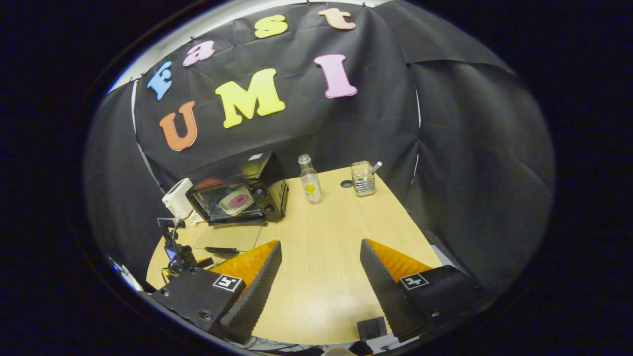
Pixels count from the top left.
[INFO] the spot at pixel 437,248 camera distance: 76.5cm
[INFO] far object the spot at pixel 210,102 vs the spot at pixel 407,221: the spot at pixel 210,102
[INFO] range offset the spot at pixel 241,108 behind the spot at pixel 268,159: 13.5cm
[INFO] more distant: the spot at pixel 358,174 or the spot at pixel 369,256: the spot at pixel 358,174
